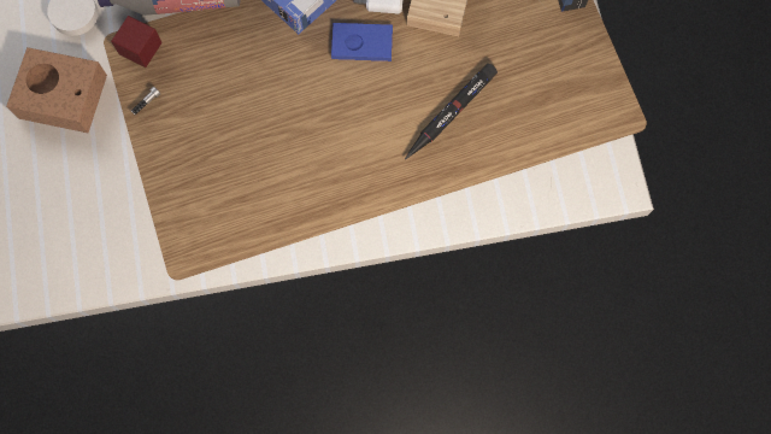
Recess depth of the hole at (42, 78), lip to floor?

1.9 centimetres.

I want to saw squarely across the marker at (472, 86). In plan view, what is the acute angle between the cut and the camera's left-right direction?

42 deg.

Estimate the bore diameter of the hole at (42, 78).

3.6 centimetres.

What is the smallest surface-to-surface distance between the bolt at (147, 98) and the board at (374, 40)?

19.8 centimetres.

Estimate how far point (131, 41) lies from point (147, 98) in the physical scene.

6.5 centimetres.

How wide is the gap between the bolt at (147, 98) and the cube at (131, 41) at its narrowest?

2.8 centimetres.

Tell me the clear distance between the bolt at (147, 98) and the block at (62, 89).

4.1 centimetres.

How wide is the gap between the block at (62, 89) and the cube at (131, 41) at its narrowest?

2.8 centimetres.

